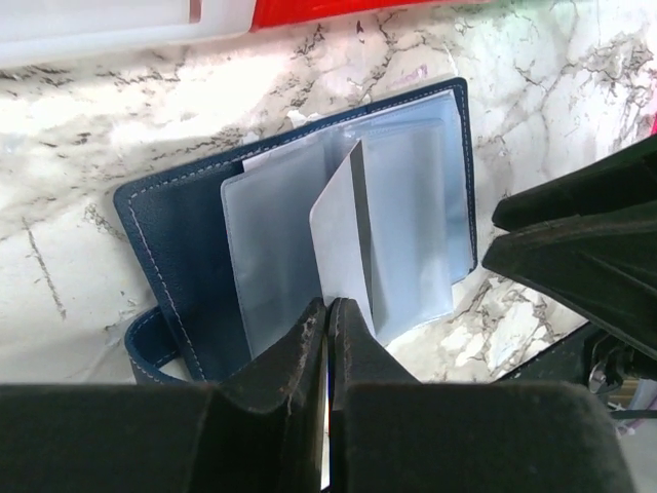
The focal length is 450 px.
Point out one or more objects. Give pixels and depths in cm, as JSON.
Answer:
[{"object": "card holder", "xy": [172, 242], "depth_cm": 14.6}]

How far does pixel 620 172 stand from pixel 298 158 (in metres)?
0.127

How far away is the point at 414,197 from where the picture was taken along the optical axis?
0.200m

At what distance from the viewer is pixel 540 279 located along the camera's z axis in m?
0.171

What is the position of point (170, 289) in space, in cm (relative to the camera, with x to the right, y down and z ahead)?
(-5.2, 1.4, 14.9)

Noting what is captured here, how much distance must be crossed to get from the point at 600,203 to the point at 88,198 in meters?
0.189

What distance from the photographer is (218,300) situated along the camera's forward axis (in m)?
0.160

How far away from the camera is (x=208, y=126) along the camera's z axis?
152 millimetres

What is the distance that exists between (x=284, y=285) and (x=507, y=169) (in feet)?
0.519

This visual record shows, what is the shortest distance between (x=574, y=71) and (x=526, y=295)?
14.7cm

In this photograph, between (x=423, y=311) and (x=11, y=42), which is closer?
(x=11, y=42)

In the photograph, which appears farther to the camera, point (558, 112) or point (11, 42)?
point (558, 112)

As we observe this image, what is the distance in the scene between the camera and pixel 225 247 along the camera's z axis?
158 millimetres

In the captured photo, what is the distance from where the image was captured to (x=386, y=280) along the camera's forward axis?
7.78 inches

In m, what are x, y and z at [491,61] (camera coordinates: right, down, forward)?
(0.084, -0.096, 0.225)

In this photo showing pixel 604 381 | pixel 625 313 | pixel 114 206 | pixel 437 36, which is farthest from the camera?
pixel 604 381

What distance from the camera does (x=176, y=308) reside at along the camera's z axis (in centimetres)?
15.1

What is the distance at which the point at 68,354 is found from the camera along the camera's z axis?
0.142m
